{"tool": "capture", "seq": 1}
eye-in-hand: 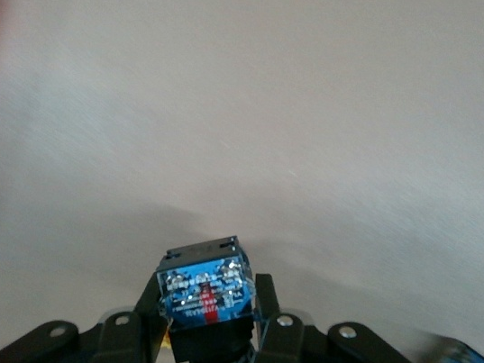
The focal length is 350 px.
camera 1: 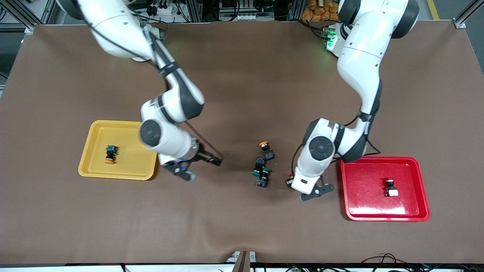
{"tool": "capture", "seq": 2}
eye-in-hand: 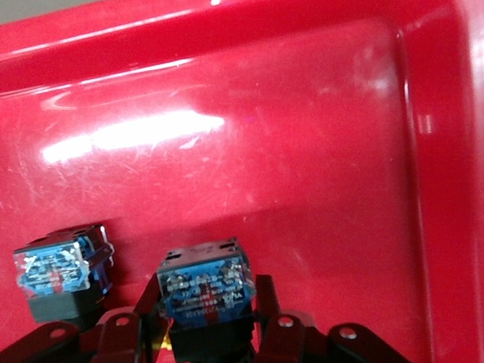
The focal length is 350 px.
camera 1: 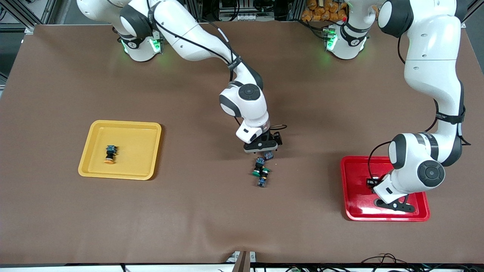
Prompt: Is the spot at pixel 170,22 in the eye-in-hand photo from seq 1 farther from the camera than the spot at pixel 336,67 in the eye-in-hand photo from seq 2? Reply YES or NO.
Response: YES.

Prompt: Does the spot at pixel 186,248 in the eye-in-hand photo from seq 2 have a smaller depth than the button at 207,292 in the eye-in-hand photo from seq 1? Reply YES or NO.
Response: NO.

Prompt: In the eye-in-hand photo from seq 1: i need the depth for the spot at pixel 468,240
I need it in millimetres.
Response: 205 millimeters.

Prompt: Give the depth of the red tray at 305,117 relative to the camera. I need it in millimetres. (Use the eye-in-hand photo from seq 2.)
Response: 168 millimeters.

